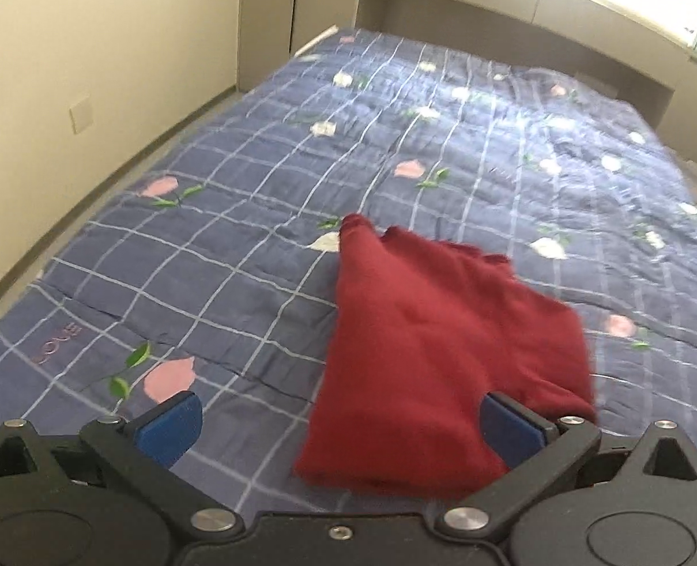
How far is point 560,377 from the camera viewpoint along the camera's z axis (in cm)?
34.2

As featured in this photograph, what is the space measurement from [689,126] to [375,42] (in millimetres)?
1404

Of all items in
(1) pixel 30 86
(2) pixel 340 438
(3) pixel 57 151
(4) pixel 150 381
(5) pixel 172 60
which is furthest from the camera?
(5) pixel 172 60

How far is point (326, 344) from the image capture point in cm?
39.0

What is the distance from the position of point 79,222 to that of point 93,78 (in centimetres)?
47.6

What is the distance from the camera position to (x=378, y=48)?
3.416 feet

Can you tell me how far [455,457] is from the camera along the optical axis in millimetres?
285

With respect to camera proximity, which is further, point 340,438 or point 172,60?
point 172,60

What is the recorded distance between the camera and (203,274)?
0.425 m

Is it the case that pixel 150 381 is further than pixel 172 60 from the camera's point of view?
No

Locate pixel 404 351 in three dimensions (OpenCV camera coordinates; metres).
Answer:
(0.043, 0.052, 0.327)

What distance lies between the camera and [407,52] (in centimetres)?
105.4

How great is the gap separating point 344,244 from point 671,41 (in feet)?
5.738

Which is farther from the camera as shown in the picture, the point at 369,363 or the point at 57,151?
the point at 57,151

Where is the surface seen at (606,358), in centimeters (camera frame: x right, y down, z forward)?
(28.5, 8.1, 41.1)

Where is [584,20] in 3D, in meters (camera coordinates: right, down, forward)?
(0.919, -1.023, 1.256)

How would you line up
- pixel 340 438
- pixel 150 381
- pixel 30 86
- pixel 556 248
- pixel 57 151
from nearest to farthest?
1. pixel 340 438
2. pixel 150 381
3. pixel 556 248
4. pixel 30 86
5. pixel 57 151

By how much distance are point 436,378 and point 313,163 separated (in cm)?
38.4

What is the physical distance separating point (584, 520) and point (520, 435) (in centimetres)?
5.8

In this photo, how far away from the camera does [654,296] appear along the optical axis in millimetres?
498

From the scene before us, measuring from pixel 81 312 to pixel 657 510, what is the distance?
1.476ft

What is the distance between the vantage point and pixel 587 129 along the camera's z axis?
87.2cm

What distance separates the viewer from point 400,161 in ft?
2.076
